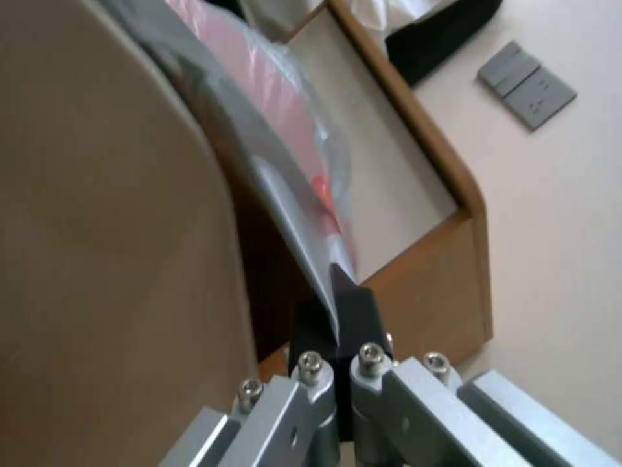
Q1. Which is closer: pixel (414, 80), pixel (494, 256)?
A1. pixel (494, 256)

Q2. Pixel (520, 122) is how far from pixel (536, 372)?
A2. 37.0 centimetres

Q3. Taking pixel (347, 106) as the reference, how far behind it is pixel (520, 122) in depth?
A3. 23.5 centimetres

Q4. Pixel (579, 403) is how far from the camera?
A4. 44.3 centimetres

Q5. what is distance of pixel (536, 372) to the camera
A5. 47.7 centimetres

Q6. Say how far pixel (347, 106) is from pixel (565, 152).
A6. 45.4 centimetres

